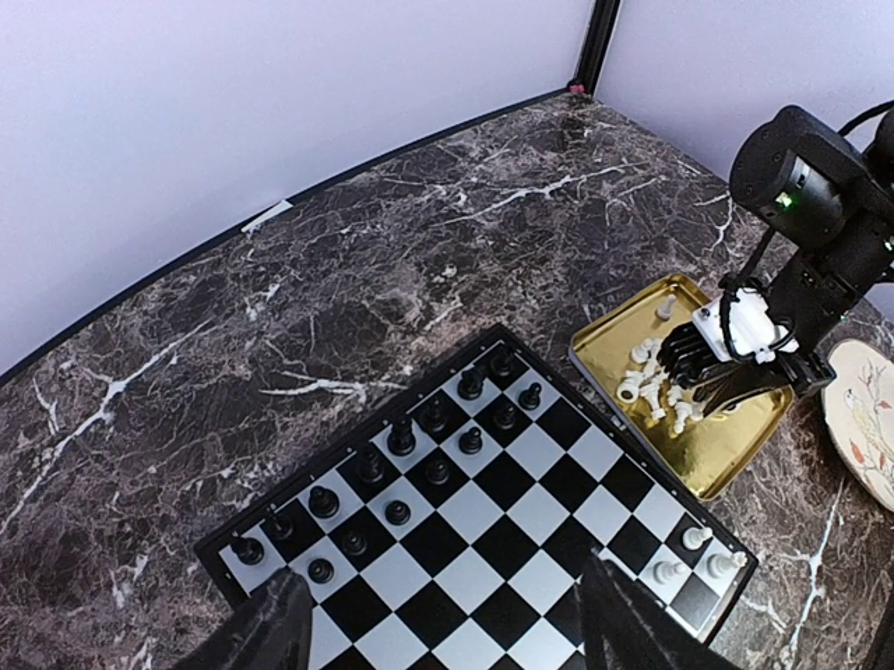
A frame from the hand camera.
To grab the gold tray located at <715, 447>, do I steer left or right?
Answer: Right.
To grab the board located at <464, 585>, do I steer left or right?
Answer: Right.
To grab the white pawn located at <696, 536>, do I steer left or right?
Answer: Right.
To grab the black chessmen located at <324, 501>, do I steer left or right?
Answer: Left.
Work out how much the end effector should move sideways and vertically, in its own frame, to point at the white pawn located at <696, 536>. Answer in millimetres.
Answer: Right 178 millimetres and down 153 millimetres.
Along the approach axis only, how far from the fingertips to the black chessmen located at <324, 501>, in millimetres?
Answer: Roughly 143 millimetres.
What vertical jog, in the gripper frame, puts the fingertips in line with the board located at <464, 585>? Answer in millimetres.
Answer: Down 157 millimetres.
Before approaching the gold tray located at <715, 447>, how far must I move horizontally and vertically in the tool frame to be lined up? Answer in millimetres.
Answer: Right 227 millimetres and down 135 millimetres.
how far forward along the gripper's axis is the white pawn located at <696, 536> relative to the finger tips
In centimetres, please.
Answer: Roughly 13.7 centimetres.
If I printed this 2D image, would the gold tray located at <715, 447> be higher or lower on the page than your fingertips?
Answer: Higher.
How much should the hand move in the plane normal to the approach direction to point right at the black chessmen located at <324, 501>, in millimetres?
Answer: Left 69 millimetres and down 111 millimetres.
